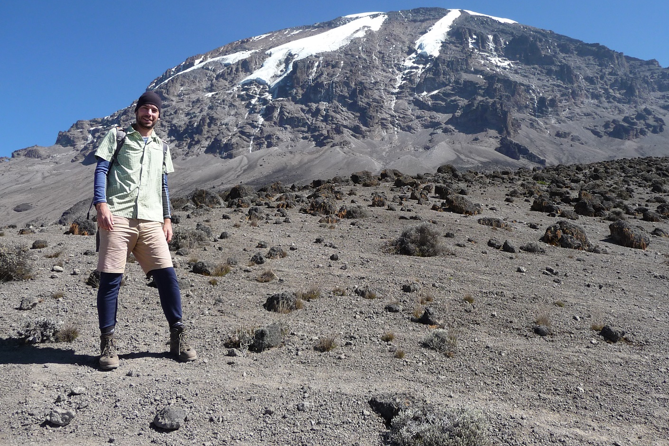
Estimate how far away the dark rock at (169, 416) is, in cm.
285.5
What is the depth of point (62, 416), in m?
2.77
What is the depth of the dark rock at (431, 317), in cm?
524.2
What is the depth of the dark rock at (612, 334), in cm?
508.6
